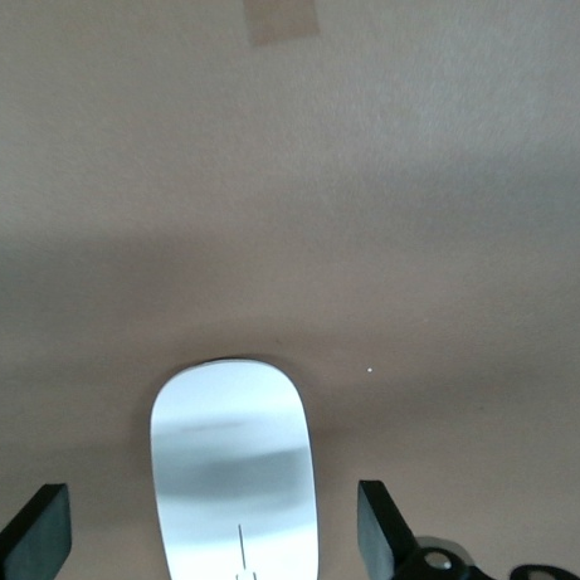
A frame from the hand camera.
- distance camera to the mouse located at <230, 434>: 18 centimetres.
